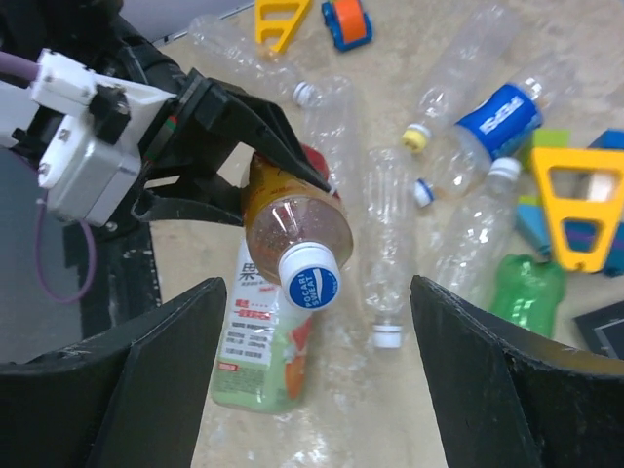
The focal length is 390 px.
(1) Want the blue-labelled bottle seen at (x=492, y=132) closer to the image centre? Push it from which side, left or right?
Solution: right
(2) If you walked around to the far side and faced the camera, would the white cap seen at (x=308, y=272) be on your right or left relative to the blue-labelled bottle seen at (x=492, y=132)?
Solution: right
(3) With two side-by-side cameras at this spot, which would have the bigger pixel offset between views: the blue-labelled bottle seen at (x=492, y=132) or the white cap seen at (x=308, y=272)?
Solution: the white cap
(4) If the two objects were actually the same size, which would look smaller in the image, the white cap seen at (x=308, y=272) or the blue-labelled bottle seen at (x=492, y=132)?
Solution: the blue-labelled bottle
